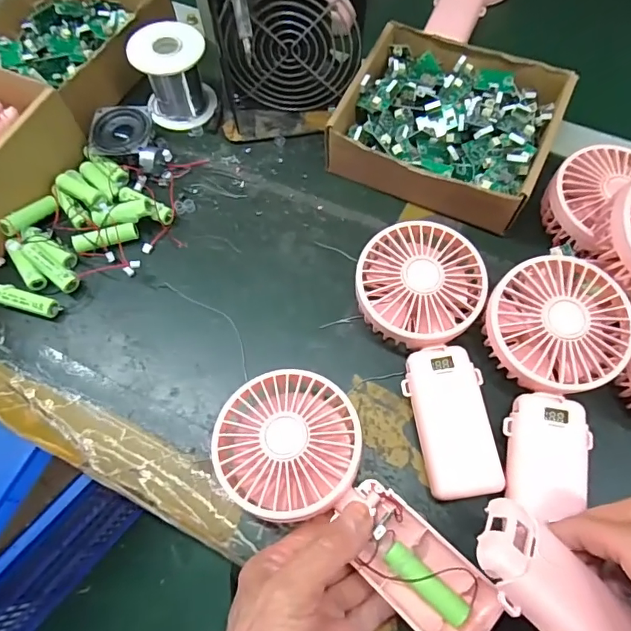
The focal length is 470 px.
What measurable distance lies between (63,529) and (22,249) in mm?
606

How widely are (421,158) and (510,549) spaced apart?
0.286m

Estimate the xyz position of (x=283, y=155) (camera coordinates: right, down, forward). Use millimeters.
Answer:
(-28, -144, 427)

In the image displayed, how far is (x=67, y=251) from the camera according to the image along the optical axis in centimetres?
37.6

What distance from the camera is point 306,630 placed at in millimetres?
220

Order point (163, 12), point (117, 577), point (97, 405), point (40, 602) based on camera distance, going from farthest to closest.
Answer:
point (117, 577)
point (40, 602)
point (163, 12)
point (97, 405)

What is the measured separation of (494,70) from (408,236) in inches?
7.29

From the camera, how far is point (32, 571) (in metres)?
0.744

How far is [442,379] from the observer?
12.24 inches

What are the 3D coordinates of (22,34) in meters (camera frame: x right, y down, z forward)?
(-0.280, -0.269, 0.453)

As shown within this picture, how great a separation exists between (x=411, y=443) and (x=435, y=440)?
0.076 ft

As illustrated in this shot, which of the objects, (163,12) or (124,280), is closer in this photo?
(124,280)

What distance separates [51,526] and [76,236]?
0.571 m

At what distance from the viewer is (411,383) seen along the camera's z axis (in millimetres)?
318

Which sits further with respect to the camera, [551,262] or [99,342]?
[99,342]

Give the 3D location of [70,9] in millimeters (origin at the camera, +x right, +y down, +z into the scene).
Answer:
(-237, -295, 459)

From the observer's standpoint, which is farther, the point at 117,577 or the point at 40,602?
the point at 117,577

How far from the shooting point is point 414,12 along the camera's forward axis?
55.1cm

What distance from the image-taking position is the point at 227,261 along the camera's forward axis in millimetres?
383

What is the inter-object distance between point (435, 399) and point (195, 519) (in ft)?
0.569

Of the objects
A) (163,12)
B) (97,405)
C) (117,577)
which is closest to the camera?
(97,405)

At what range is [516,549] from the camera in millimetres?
219

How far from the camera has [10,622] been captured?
2.523ft
